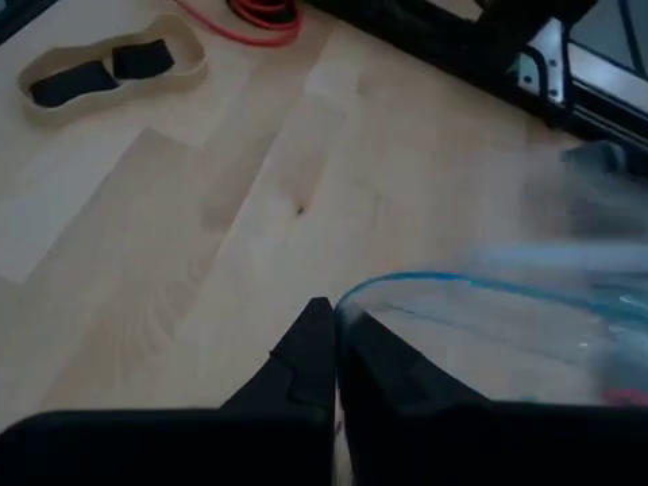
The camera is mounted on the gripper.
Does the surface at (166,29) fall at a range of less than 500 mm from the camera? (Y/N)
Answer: Y
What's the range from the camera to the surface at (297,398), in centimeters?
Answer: 6.0 cm
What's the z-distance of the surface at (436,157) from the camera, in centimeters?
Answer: 38.9 cm
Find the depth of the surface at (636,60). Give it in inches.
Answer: 107.0 in
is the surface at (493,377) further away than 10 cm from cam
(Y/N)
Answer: Y
